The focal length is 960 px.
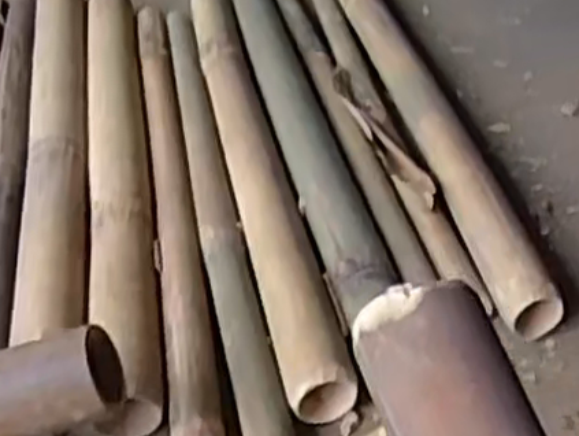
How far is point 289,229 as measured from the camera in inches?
31.74

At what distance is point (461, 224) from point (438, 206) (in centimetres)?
3.0

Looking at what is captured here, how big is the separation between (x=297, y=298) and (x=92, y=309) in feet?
0.52

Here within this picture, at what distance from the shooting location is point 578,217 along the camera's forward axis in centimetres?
82.1

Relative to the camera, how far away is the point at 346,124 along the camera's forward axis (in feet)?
3.02

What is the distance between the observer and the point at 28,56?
1098mm

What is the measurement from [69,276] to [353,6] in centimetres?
45.2

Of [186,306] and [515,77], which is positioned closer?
[186,306]

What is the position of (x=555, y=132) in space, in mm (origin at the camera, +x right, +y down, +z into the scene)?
(258, -83, 908)

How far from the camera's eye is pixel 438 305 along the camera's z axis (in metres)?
0.36

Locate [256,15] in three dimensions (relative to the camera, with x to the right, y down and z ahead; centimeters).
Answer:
(-3.6, -22.6, 107.9)

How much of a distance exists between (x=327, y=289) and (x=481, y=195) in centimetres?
15.1

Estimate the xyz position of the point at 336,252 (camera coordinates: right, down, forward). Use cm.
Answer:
(3.8, 2.8, 77.6)

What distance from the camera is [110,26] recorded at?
1089mm

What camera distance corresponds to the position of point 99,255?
812 millimetres

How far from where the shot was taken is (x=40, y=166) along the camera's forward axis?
0.90m

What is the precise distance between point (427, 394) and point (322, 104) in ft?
2.05

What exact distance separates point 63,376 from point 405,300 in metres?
0.31

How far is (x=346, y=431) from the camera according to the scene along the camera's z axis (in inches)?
27.74
